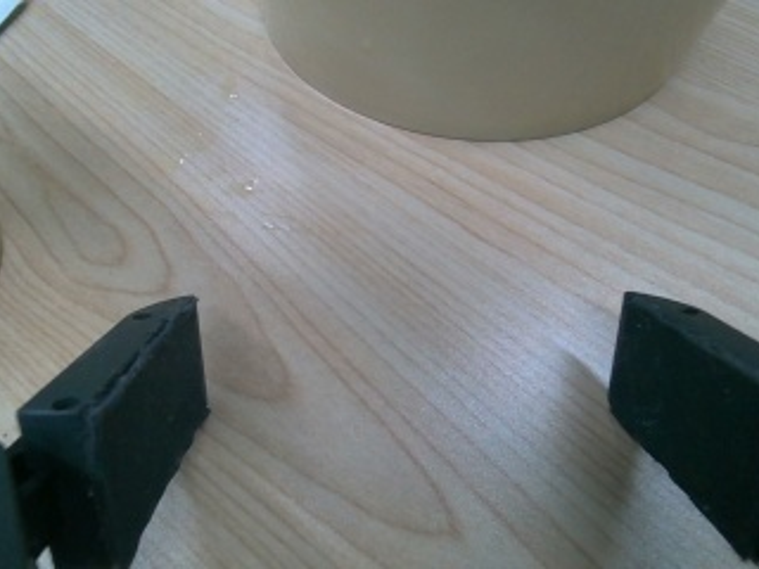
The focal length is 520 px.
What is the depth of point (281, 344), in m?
0.11
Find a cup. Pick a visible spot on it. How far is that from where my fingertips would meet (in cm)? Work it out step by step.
Where the fingertips would meet: at (405, 314), depth ~ 11.2 cm
Cup: at (477, 69), depth ~ 11.5 cm
Forward = object depth - fingertip depth = 11.5 - 11.2 = 0.3 cm
Right of the fingertips ~ 1.6 cm
Down from the fingertips ~ -5.4 cm
Distance = sqrt(forward**2 + right**2 + down**2) = sqrt(0.3**2 + 1.6**2 + (-5.4)**2) = 5.6 cm
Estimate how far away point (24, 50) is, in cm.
15.2
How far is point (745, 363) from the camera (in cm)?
6.2
